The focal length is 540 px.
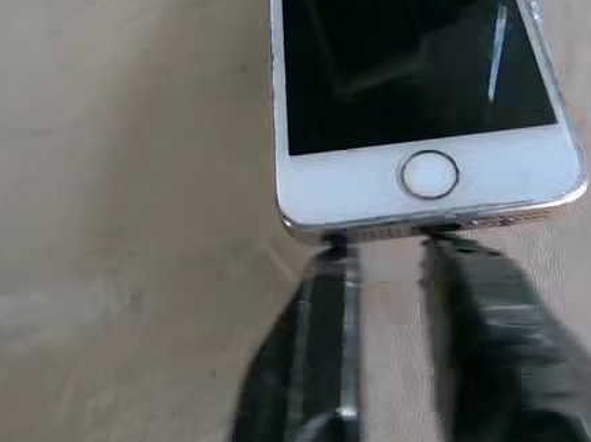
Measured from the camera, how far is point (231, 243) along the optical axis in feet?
0.426

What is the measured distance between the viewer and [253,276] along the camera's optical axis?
4.98 inches

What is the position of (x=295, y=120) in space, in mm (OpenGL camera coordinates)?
(0, 19, -103)

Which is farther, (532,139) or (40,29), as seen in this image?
(40,29)

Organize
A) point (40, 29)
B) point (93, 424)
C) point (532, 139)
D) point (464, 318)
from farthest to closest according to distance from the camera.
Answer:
point (40, 29), point (93, 424), point (532, 139), point (464, 318)

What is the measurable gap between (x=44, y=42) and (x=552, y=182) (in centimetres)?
14.0

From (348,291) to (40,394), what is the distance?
0.086 m

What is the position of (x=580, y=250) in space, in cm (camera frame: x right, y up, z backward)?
(6.4, -0.7, -11.7)

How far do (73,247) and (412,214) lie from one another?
0.087m

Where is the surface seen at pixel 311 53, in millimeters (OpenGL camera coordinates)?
(3, 34, -108)

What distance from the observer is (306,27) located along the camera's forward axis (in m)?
0.111

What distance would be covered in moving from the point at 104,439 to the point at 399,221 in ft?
0.268

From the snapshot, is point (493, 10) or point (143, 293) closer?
point (493, 10)

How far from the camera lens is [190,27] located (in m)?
0.151

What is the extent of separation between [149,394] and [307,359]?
0.070m

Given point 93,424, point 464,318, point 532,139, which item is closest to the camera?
point 464,318

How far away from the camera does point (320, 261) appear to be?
89mm

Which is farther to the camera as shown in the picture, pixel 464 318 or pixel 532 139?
pixel 532 139

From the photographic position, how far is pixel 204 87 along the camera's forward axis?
0.474ft

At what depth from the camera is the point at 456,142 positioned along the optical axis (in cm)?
9.6

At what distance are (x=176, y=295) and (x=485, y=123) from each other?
3.09 inches

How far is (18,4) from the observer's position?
16.3cm

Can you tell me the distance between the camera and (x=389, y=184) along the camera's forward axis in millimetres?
96
